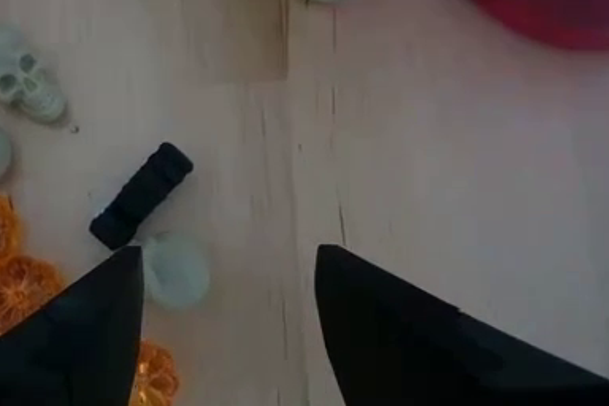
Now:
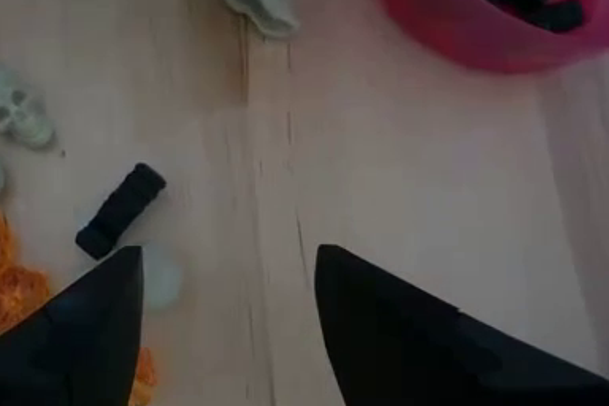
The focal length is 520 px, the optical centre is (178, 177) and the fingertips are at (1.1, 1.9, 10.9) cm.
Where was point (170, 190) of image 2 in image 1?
[198, 174]
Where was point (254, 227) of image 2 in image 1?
[291, 217]
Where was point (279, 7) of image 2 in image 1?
out of view
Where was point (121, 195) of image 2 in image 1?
[143, 179]
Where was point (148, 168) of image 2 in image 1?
[173, 149]
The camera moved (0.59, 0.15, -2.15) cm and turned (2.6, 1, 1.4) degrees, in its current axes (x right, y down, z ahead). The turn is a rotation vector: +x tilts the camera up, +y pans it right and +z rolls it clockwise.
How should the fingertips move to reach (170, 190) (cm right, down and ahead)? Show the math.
Match in image 1: (198, 174)
Lens distortion: small
With the camera's turn undone = (198, 174) rotated by (-2.6, -1, -1.4) degrees = (189, 197)
Shift in x = 189 - 170 = 19 px
Pixels from centre = 189 - 178 = 11 px
Depth = (focal length * move right - pixels from centre * move ahead) / shift = (520 * 0.59 - 11 * (-2.15)) / 19 = (306.8 - (-23.65)) / 19 = 330.45 / 19 = 17.4 cm
Right of the camera = (x - centre x) * depth / focal length = (170 - 178) * 17.4 / 520 = -0.3 cm
Down from the camera = (y - centre y) * depth / focal length = (190 - 177) * 17.4 / 520 = 0.4 cm
Offset = (right, down, depth) - fingertips = (-0.3, 0.4, 17.4) - (1.1, 1.9, 10.9) = (-1.4, -1.5, 6.5) cm
Between the fingers? no
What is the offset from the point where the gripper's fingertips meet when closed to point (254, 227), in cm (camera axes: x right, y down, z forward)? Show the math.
Match in image 1: (291, 217)
Lens distortion: small
With the camera's turn undone = (291, 217) rotated by (-2.6, -1, -1.4) degrees = (283, 238)
Shift in x = 283 - 254 = 29 px
Pixels from centre = 283 - 178 = 105 px
Depth = (focal length * move right - pixels from centre * move ahead) / shift = (520 * 0.59 - 105 * (-2.15)) / 29 = (306.8 - (-225.75)) / 29 = 532.55 / 29 = 18.4 cm
Right of the camera = (x - centre x) * depth / focal length = (254 - 178) * 18.4 / 520 = 2.7 cm
Down from the camera = (y - centre y) * depth / focal length = (227 - 177) * 18.4 / 520 = 1.8 cm
Offset = (right, down, depth) - fingertips = (2.7, 1.8, 18.4) - (1.1, 1.9, 10.9) = (1.6, -0.1, 7.5) cm
Between the fingers? no
